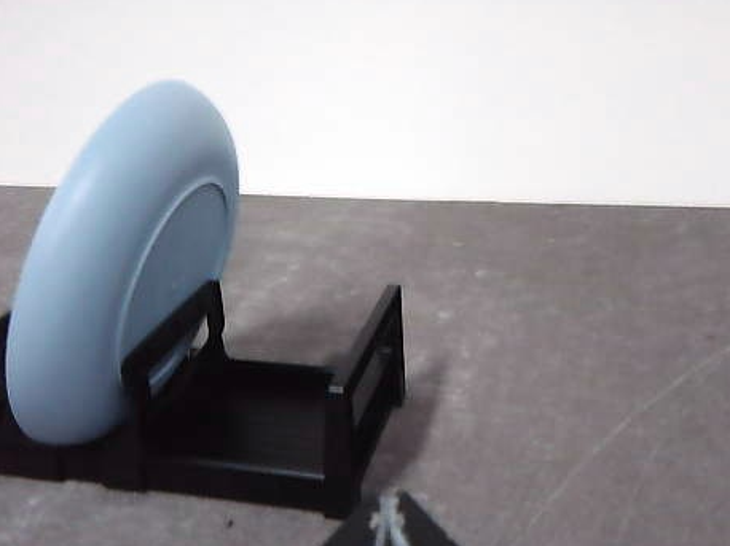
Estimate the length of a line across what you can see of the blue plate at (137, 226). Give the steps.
True span ≈ 17.6 cm
Edges: (15, 417), (218, 112)
Span in the image = √((218 - 15)² + (417 - 112)²) = 366 px
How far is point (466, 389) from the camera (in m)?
0.460
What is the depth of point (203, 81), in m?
0.801
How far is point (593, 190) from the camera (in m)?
0.765
